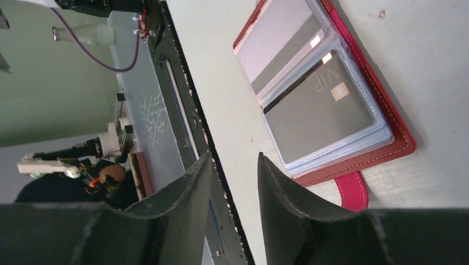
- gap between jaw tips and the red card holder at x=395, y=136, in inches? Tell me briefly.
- The distance from the fingertips to the red card holder at x=395, y=136 is 3.7 in.
